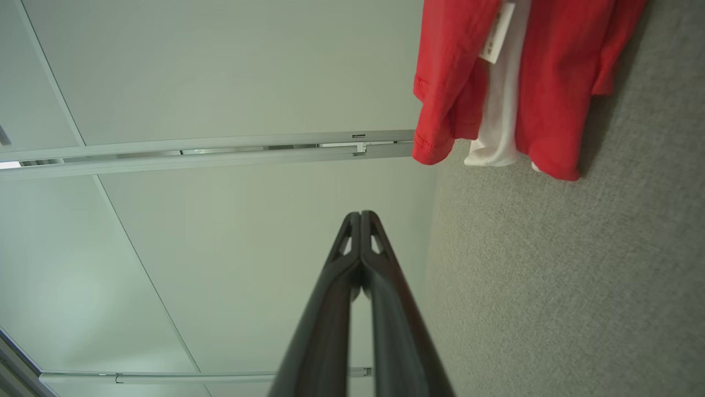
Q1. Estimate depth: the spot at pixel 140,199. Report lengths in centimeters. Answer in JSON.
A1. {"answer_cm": 64.4}

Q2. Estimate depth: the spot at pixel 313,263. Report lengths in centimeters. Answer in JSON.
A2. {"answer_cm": 75.0}

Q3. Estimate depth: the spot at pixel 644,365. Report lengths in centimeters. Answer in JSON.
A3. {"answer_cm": 10.5}

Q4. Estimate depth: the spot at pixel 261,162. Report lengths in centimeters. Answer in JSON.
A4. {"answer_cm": 62.2}

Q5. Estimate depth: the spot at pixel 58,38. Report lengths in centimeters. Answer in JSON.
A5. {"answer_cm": 48.8}

